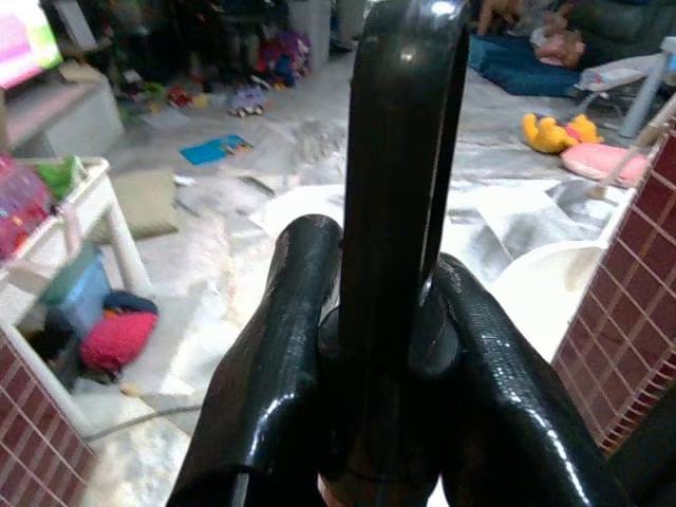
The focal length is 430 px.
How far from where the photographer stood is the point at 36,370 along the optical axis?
72.4 centimetres

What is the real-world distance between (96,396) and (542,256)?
1115 millimetres

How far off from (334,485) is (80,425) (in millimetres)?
997

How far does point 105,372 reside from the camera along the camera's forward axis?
1.00 meters

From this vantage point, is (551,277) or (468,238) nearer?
(551,277)

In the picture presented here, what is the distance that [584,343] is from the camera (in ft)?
2.14

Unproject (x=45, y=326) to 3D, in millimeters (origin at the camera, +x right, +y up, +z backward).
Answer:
(-663, -176, -967)

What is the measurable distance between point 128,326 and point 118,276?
0.23 meters

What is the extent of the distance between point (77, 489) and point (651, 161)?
106.1 centimetres

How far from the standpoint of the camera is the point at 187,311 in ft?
3.87

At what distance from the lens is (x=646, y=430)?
1.886ft

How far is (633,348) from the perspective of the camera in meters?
0.55

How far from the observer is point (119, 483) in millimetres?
822

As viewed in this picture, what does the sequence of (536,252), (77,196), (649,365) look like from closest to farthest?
(649,365) → (77,196) → (536,252)

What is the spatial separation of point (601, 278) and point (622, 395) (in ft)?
0.53

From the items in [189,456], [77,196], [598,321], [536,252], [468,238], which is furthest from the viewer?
[468,238]

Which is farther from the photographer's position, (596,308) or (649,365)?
(596,308)

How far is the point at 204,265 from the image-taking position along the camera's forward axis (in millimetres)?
1333

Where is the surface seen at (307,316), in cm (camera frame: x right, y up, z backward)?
(-0.5, -1.0, -6.5)

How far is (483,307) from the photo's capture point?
0.224 feet

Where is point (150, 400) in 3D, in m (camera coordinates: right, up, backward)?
(-0.424, -0.341, -0.961)

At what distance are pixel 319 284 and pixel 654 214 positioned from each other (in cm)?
58.2
